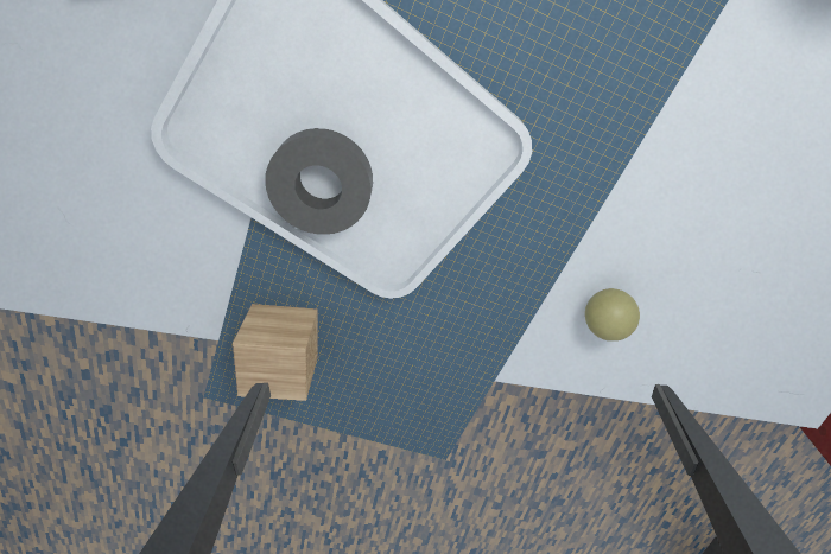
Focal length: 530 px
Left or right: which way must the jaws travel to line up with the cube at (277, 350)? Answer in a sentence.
For the cube at (277, 350), it's left.
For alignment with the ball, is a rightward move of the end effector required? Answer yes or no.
yes
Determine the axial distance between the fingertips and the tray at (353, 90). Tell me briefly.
About 27.1cm along the axis.
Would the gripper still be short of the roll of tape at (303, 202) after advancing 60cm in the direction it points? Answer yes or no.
no
